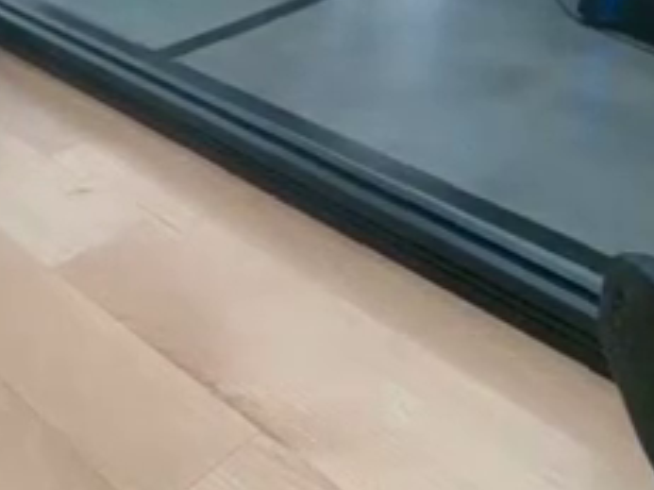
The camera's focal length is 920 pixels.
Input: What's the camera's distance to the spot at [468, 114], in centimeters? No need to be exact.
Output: 221 centimeters.
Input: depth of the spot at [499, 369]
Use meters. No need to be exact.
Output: 0.33 meters.
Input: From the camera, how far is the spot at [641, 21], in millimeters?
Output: 2571 millimeters.
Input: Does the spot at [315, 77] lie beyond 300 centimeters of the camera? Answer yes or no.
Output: No.
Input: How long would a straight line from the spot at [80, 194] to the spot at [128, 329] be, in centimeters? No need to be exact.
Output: 9 centimeters.
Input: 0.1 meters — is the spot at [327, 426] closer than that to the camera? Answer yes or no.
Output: No.
